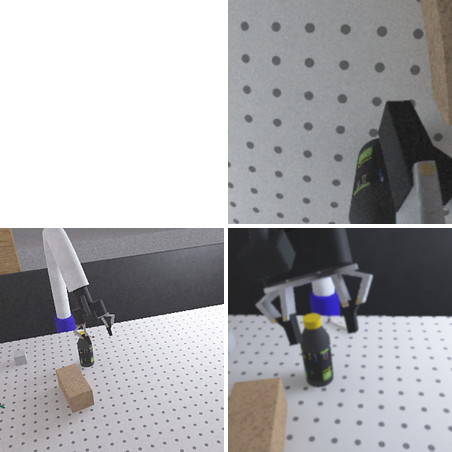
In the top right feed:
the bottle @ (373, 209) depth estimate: 20.2 cm
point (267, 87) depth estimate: 28.8 cm
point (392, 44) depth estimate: 25.7 cm
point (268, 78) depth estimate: 28.4 cm
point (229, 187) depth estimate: 35.0 cm
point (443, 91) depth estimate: 21.3 cm
